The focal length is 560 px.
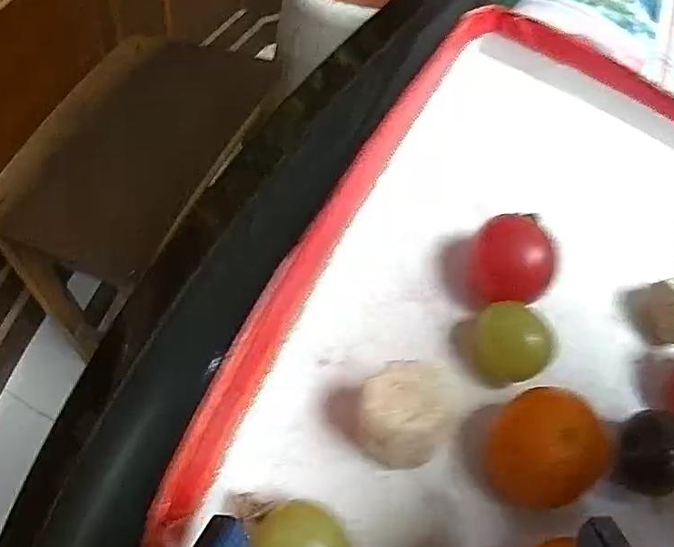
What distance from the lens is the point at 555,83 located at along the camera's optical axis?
26.1cm

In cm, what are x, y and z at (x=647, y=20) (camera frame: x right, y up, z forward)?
(21.3, 19.7, 33.4)

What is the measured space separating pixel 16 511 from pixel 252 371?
101mm

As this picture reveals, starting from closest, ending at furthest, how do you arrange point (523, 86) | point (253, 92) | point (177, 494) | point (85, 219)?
point (177, 494), point (523, 86), point (85, 219), point (253, 92)

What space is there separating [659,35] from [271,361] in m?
0.35

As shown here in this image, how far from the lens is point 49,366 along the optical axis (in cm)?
91.5

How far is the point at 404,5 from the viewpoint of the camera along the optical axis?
0.31m

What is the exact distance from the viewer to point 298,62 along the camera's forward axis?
2.551 feet

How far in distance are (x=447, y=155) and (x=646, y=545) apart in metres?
0.17

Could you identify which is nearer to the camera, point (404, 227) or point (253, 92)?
point (404, 227)

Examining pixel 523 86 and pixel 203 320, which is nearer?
pixel 203 320

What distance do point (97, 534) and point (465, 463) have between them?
115 mm

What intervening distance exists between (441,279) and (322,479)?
0.08 m

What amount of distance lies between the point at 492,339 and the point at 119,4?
38.10 inches

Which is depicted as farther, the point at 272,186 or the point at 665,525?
the point at 272,186

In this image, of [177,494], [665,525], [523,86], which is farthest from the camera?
[523,86]

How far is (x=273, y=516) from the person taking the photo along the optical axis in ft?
0.44

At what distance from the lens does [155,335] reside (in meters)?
0.18

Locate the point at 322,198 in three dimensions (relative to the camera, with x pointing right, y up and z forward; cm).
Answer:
(-0.6, 3.0, 21.8)

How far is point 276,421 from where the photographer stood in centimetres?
16.3

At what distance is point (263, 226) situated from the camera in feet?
0.68

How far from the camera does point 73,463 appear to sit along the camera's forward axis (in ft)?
0.53

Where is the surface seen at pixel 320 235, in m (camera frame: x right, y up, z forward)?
(-0.005, 0.011, 0.167)
